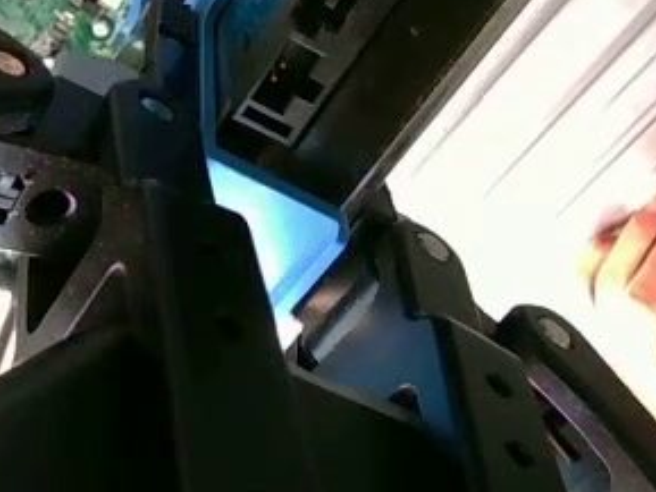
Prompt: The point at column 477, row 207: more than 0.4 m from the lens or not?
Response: Yes

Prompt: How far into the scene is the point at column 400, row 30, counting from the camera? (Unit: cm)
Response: 12.6 cm

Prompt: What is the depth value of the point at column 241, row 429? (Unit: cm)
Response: 7.4 cm

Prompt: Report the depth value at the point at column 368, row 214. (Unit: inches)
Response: 5.6 in

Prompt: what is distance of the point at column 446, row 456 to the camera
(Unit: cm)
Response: 9.3 cm

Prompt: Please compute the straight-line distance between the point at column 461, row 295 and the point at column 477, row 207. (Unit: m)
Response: 0.381 m

